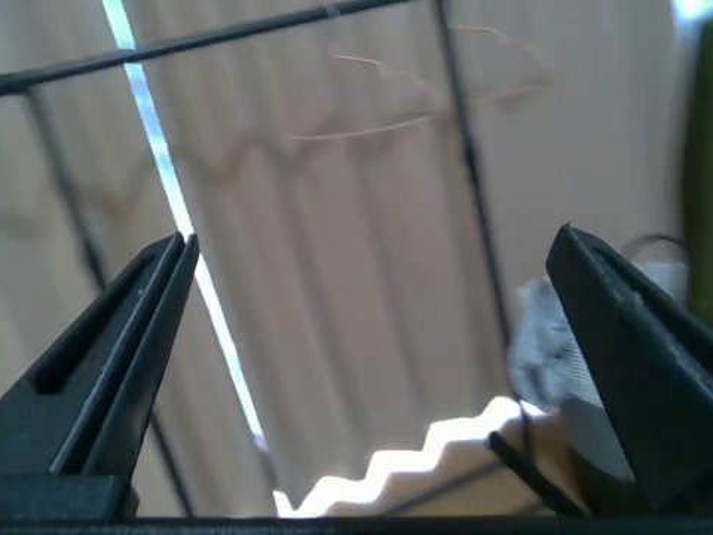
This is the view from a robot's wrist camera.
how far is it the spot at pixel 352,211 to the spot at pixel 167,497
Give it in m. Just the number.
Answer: 0.808
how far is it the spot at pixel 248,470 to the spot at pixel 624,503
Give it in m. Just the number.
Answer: 0.819
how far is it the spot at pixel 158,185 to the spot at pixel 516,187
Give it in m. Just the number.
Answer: 0.866
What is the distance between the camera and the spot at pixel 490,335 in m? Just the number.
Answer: 1.328
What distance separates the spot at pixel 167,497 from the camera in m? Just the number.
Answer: 1.123
